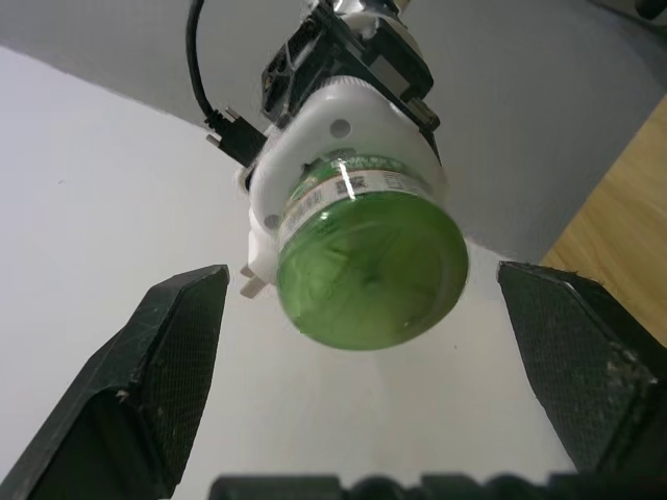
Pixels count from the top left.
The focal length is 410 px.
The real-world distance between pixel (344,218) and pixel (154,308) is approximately 4 centimetres.
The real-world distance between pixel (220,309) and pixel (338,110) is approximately 6 centimetres.
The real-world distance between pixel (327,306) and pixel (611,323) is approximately 6 centimetres.
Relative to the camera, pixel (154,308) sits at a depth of 7 centimetres.
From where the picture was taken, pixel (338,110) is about 12 centimetres away.
